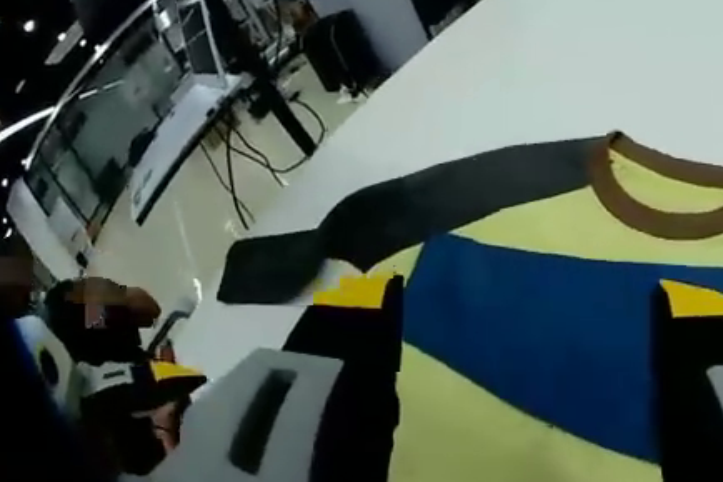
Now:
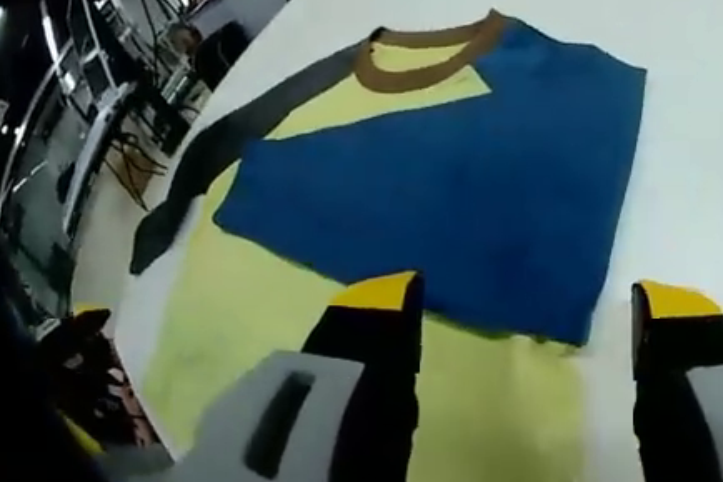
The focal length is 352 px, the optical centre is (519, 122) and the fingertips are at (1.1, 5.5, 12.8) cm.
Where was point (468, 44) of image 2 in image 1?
out of view
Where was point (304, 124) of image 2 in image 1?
[522, 237]
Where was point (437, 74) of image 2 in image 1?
[704, 226]
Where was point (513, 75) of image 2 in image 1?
out of view
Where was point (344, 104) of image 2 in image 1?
[580, 228]
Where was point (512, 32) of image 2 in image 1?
out of view
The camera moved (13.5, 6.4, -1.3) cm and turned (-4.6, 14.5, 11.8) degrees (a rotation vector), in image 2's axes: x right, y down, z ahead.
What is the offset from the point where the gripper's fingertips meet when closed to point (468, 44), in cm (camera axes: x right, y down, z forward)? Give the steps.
Same point in image 1: out of view, so can't triangulate
Depth ≈ 25.2 cm
Right of the camera = (x − centre x) × depth ÷ focal length = (468 − 519) × 25.2 ÷ 352 = -3.7 cm
Down from the camera = (y − centre y) × depth ÷ focal length = (44 − 122) × 25.2 ÷ 352 = -5.6 cm
From the fingertips = (right, down, depth) − fingertips = (-3.7, -5.6, 25.2) − (1.1, 5.5, 12.8) = (-4.8, -11.1, 12.4) cm
Is that point where the fingertips would close? no
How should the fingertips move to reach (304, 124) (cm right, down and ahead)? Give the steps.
Same point in image 1: (522, 237)
Lens distortion: too large to triangulate
Depth ≈ 25.3 cm
Right of the camera ≈ -17.9 cm
Down from the camera ≈ 0.2 cm
From the fingertips = (right, down, depth) − fingertips = (-17.9, 0.2, 25.3) − (1.1, 5.5, 12.8) = (-19.0, -5.3, 12.5) cm
Is that point where the fingertips would close? no
